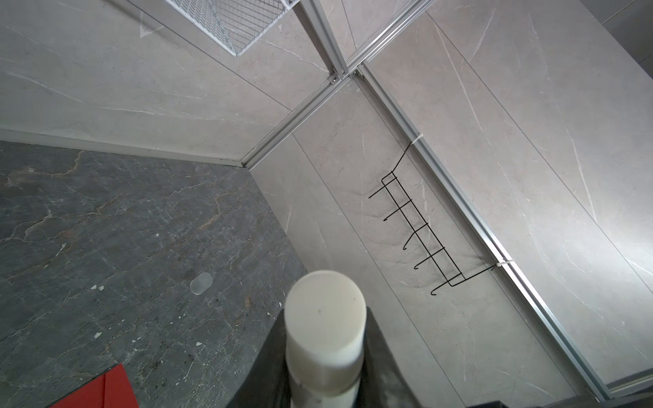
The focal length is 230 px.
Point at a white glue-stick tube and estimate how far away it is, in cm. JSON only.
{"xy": [325, 313], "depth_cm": 6.3}
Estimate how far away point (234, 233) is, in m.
0.538
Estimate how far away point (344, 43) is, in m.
0.608
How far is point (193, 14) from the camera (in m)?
0.231
